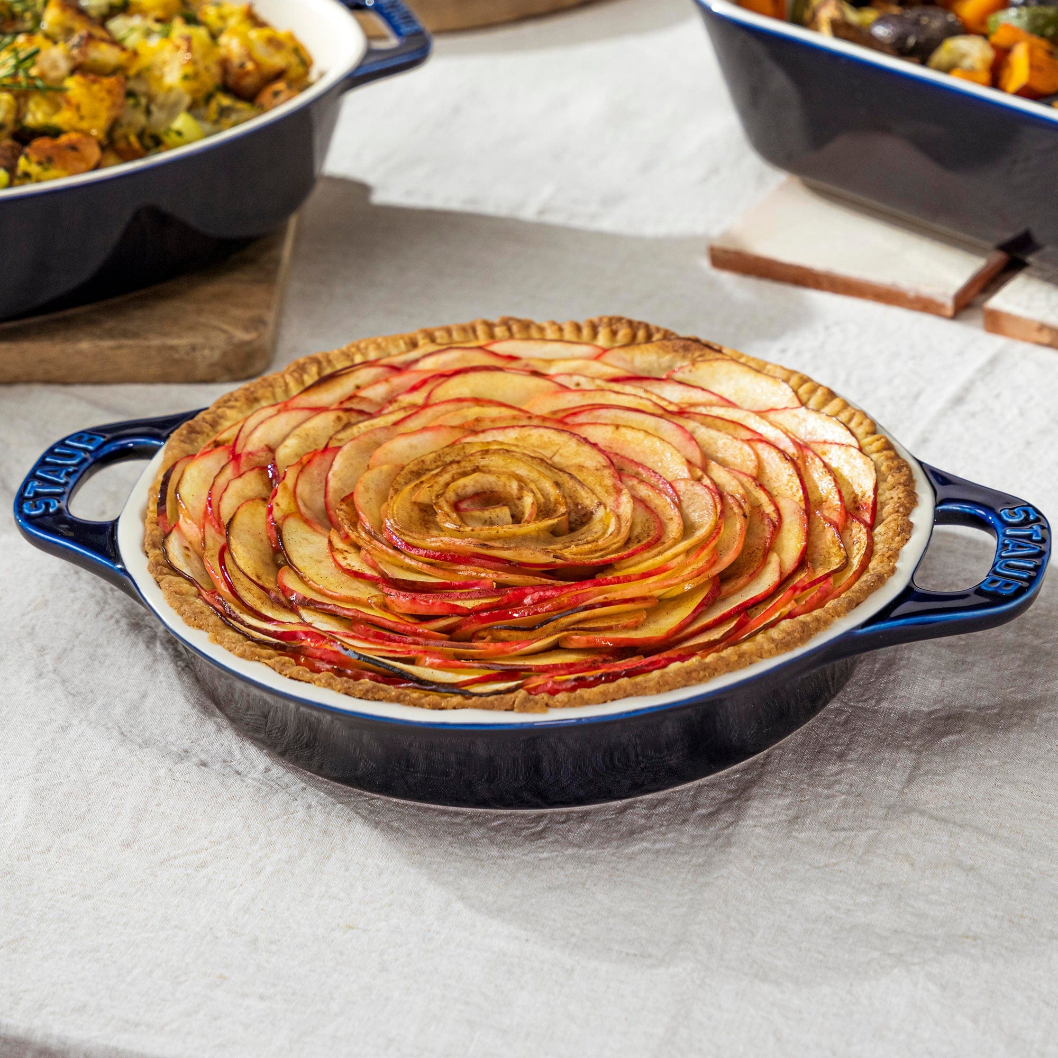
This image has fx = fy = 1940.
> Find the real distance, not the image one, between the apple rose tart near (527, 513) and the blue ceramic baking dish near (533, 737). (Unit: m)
Roughly 0.09 m in a straight line.
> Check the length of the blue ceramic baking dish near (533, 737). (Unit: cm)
30 cm end to end.
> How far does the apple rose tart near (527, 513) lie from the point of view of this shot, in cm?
Maybe 60 cm.
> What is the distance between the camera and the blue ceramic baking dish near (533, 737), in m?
It's about 0.54 m away.
